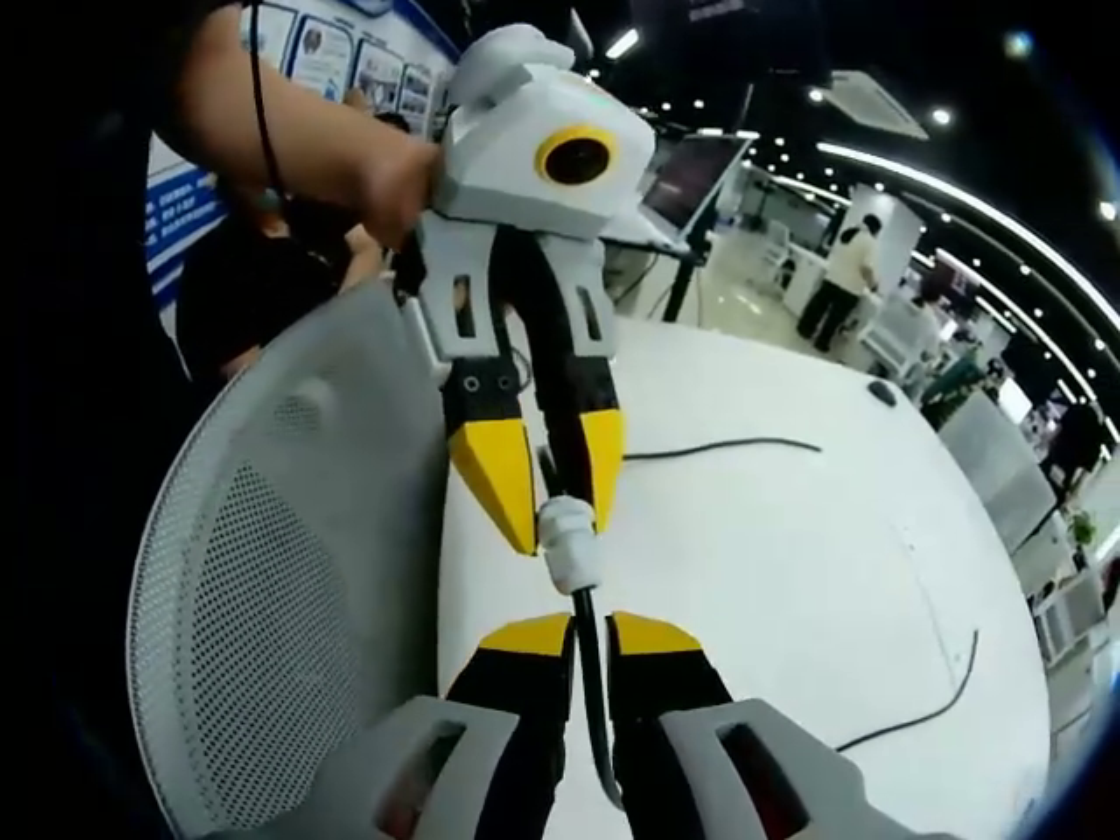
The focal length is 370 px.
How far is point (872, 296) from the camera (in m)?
2.320
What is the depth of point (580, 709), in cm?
19.9
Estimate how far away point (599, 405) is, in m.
0.143
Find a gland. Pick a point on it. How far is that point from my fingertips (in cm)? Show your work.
Where the fingertips would meet: pixel (587, 603), depth ≈ 12.5 cm
Gland: pixel (569, 539), depth ≈ 11.7 cm
Ahead = object depth − fingertip depth = 11.7 − 12.5 = -0.8 cm
Right of the fingertips ≈ -0.6 cm
Down from the fingertips ≈ -2.8 cm
Total distance = √(ahead² + right² + down²) = √((-0.8)² + (-0.6)² + (-2.8)²) = 3.0 cm
